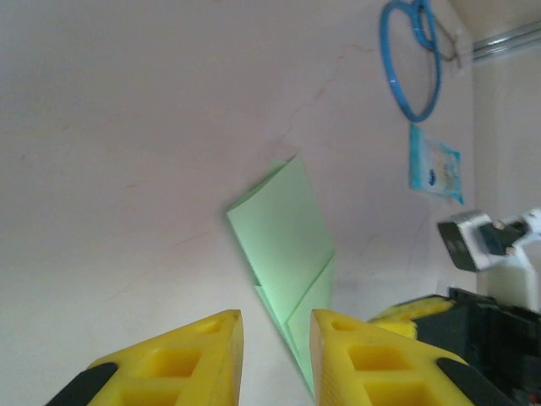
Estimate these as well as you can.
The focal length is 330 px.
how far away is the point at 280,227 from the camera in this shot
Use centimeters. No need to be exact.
27
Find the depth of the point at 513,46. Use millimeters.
701
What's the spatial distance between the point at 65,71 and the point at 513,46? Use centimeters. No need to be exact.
86
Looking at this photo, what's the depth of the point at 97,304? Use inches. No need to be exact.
7
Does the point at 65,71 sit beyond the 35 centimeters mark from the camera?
no
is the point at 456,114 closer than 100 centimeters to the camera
yes
